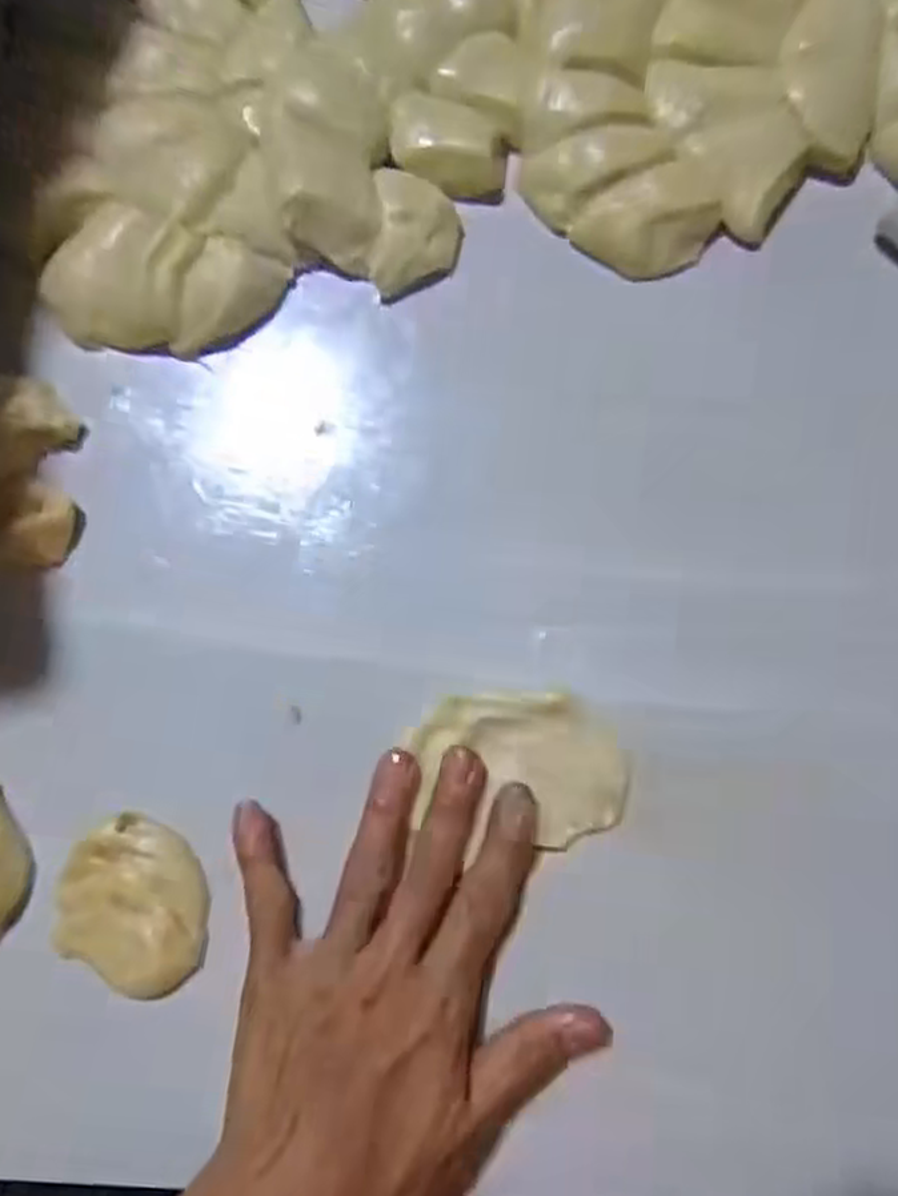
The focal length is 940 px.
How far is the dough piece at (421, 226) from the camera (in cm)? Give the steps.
Opposite edges: (394, 168), (394, 301)
Real size ~ 5.5 cm
Size in the image = 301 - 168 = 133 px
Depth = focal length * real size / size in the image = 940 * 5.5 / 133 = 38.9 cm
